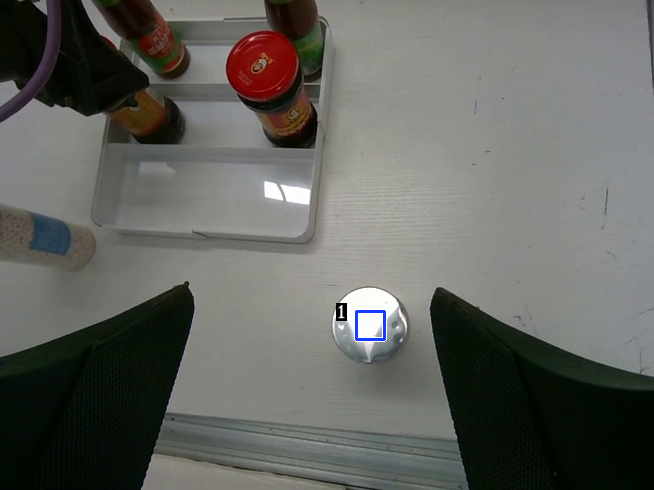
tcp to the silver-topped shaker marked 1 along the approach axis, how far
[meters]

0.062m

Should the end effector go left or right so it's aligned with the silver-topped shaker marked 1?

Right

